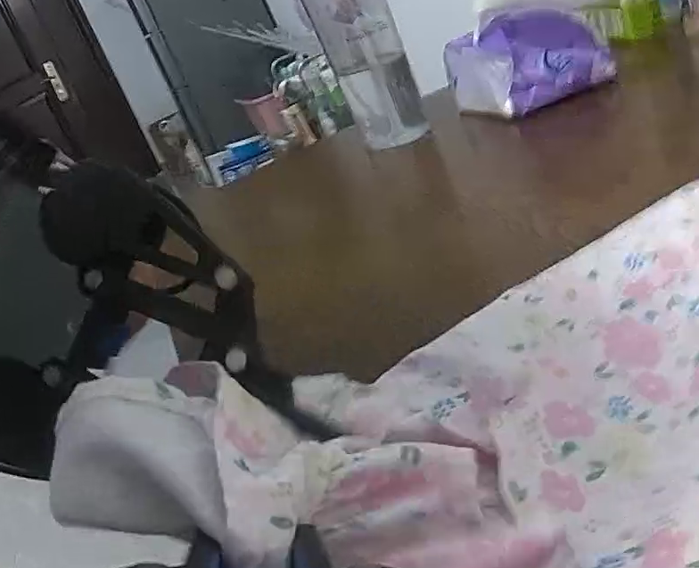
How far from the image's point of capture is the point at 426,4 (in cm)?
153.2

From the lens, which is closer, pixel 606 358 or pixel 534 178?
pixel 606 358

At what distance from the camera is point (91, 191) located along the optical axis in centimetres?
23.3

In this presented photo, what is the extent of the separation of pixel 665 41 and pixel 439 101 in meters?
0.28

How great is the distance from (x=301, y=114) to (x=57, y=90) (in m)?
2.24

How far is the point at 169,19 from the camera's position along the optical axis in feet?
8.48

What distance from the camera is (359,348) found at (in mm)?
320

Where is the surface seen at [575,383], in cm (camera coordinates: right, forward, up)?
(8.7, 24.2, -3.5)

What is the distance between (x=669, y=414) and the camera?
21.2cm

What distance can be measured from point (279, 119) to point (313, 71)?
0.43 metres

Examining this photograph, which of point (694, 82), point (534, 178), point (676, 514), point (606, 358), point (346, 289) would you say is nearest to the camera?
point (676, 514)

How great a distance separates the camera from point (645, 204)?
1.162 ft

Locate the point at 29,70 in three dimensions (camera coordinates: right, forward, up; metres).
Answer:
(-1.839, 3.506, 1.338)

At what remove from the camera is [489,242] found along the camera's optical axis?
0.37 m

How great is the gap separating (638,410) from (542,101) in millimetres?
396

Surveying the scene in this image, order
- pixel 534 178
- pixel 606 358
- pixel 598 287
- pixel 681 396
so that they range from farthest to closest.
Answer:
pixel 534 178 → pixel 598 287 → pixel 606 358 → pixel 681 396

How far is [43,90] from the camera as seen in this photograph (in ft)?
11.71

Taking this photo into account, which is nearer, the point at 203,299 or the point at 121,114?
the point at 203,299

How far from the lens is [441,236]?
0.40m

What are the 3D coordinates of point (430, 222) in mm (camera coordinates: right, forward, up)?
(52, 421, 40)

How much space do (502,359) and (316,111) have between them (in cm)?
184.4

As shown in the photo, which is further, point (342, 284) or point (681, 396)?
point (342, 284)

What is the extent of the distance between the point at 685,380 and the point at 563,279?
91 mm
